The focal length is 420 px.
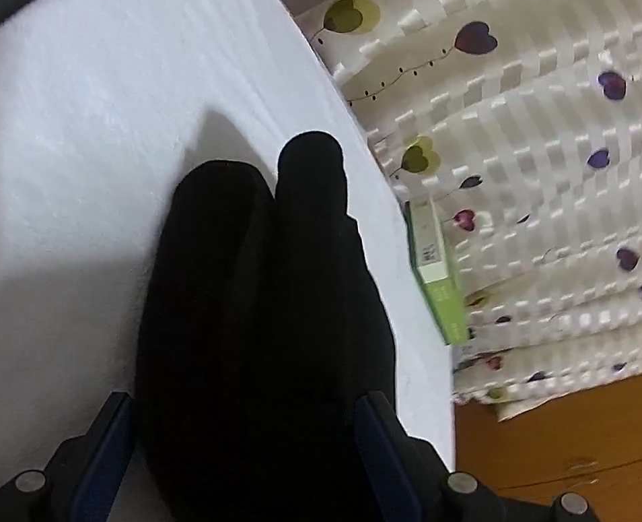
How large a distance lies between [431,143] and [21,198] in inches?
27.42

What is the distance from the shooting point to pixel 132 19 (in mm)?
156

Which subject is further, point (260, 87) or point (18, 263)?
point (260, 87)

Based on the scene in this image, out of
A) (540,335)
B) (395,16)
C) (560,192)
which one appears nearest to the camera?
(395,16)

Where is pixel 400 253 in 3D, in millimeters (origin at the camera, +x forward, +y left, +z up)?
(524, -101, 10)

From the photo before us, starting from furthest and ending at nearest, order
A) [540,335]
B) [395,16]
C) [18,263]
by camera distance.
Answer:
[540,335]
[395,16]
[18,263]

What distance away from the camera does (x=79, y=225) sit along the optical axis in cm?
11.2

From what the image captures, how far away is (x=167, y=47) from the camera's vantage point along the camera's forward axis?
175 mm

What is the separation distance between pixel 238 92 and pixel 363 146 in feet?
0.946

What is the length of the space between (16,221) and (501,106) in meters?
0.704

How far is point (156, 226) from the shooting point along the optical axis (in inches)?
5.66

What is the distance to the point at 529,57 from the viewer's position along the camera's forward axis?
0.480 m

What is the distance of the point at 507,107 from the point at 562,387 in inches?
34.90

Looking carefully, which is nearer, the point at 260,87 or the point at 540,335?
the point at 260,87

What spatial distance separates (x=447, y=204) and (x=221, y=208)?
0.705 m

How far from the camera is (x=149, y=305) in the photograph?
0.415 ft

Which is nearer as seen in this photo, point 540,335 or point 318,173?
point 318,173

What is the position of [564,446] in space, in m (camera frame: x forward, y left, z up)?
(1.010, -0.770, -0.524)

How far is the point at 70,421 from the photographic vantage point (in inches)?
3.64

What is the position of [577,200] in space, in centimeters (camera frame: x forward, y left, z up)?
(72.5, -52.9, 13.0)

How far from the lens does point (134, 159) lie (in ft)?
0.462

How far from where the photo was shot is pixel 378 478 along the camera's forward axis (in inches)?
3.50

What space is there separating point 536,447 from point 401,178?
924 mm
